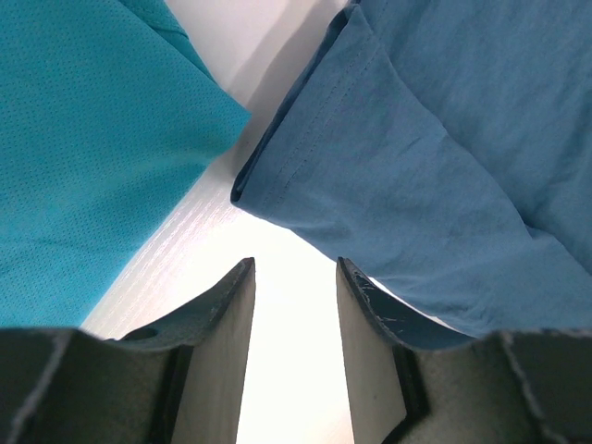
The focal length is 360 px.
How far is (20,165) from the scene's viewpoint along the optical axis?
12.9 cm

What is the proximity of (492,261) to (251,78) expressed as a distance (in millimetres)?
180

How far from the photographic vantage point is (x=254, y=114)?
17.2cm

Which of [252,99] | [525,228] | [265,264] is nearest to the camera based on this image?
[252,99]

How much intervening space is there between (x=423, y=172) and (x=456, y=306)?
0.343 ft

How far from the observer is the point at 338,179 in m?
0.172

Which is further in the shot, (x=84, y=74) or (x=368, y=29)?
(x=368, y=29)

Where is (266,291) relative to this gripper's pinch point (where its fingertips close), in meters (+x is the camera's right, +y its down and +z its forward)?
(-0.017, 0.021, 0.058)

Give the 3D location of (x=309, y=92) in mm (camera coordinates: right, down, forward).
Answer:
(4, -57, 156)

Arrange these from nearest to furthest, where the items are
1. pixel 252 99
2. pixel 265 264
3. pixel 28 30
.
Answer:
pixel 28 30 < pixel 252 99 < pixel 265 264

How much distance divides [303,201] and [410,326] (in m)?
0.101

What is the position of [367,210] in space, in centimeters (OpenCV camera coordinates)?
(3.4, -0.7, 18.1)

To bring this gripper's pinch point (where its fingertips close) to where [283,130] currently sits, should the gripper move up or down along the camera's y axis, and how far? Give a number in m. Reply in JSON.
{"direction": "up", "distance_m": 0.058}

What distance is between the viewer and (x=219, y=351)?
8.6cm

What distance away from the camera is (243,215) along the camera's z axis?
0.616ft

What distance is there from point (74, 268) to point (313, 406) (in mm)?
178

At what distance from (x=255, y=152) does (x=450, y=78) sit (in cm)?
11.8

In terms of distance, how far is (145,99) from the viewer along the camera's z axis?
13.8 cm

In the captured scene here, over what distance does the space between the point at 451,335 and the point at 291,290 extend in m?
0.143

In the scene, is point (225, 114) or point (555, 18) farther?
point (555, 18)

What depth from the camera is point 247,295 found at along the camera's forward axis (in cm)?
12.8

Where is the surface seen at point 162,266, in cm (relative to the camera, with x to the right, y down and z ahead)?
(-7.0, 2.1, 18.3)

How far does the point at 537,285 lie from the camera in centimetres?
26.5

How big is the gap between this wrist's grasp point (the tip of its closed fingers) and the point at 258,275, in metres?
0.058

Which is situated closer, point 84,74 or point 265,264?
point 84,74

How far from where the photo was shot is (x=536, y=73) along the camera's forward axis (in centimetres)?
21.6

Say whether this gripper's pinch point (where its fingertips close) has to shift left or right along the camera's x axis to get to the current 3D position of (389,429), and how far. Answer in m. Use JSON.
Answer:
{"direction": "right", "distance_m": 0.020}
